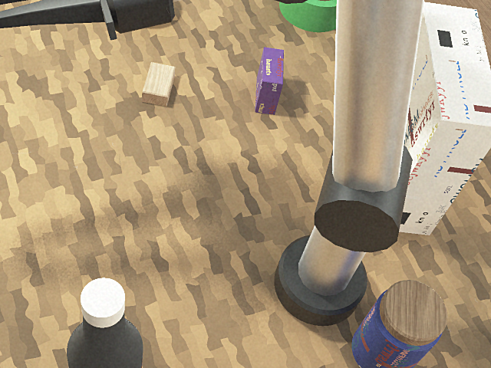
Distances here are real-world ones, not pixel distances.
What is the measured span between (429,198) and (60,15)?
43.5cm

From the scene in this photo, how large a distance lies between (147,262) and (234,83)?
0.973 feet

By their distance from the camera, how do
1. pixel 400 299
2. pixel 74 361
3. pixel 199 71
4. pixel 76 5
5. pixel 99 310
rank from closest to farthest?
1. pixel 99 310
2. pixel 74 361
3. pixel 76 5
4. pixel 400 299
5. pixel 199 71

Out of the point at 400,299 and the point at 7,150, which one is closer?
the point at 400,299

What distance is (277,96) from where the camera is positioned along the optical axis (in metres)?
0.88

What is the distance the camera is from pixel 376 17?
1.448 ft

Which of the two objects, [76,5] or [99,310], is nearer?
[99,310]

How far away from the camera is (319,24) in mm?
1005

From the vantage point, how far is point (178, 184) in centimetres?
82.6

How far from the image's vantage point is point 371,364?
69.9 cm

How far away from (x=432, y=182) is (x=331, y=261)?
6.30 inches

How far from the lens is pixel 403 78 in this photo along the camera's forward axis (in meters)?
0.49

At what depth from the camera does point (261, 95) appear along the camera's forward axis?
0.88 metres

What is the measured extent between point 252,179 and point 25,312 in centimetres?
30.3

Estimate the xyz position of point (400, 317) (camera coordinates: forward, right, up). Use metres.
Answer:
(0.645, 0.144, -0.124)

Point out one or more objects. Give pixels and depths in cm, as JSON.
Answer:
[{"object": "box", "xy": [269, 80], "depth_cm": 86.3}, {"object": "jar", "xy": [400, 326], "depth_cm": 63.9}]

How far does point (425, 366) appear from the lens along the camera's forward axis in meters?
0.74

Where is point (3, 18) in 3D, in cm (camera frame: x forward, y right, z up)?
(58.9, -20.5, 14.1)
